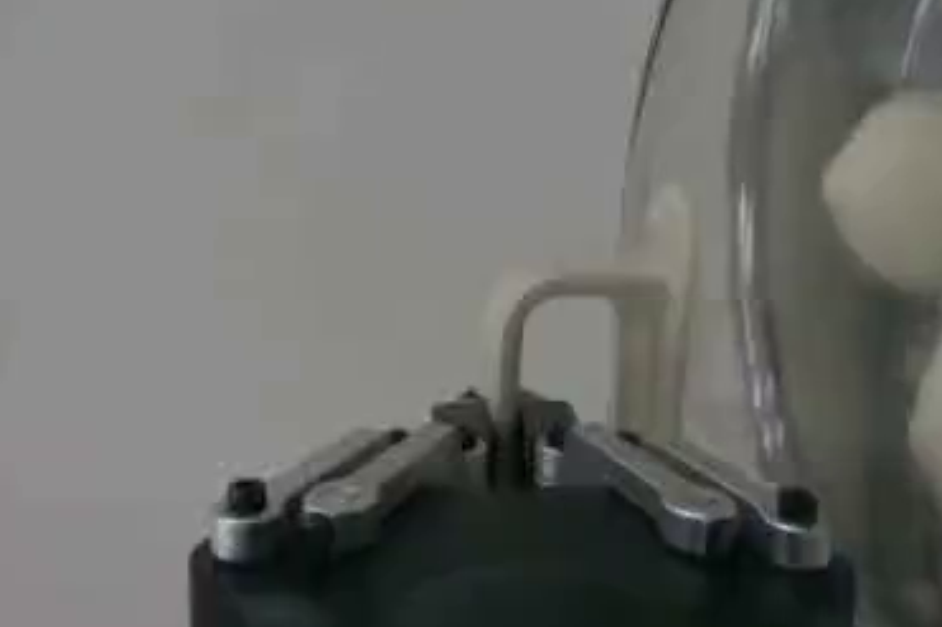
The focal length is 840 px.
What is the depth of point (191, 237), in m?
0.552
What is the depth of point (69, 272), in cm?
55.3
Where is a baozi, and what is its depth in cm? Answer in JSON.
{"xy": [925, 189], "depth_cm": 28.5}
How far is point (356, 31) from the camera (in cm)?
54.4
